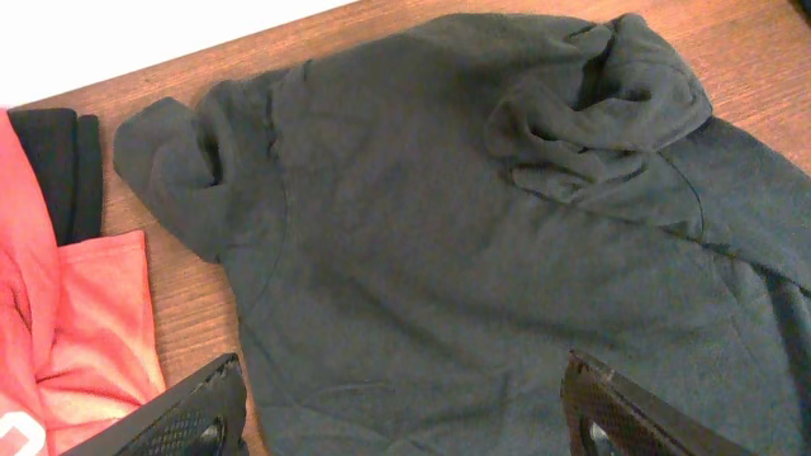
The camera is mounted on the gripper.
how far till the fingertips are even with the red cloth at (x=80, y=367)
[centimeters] 12.8 centimeters
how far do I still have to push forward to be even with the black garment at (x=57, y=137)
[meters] 0.251 meters
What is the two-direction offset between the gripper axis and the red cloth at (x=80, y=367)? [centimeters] 21.4 centimeters to the left; 12.8 centimeters down
